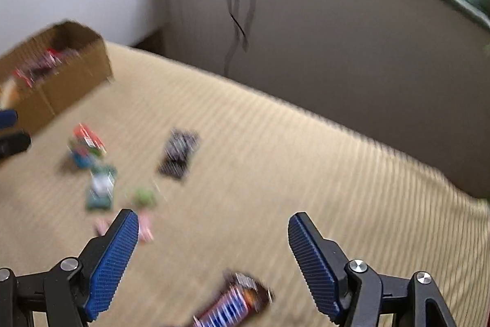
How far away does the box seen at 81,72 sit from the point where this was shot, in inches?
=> 10.7 inches
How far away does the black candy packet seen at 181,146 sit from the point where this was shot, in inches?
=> 9.7 inches
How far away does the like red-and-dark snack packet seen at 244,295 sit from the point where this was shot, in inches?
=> 6.2 inches
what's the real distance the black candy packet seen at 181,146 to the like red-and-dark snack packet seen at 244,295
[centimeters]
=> 14.9 centimeters
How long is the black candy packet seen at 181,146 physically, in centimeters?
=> 5.1 centimeters
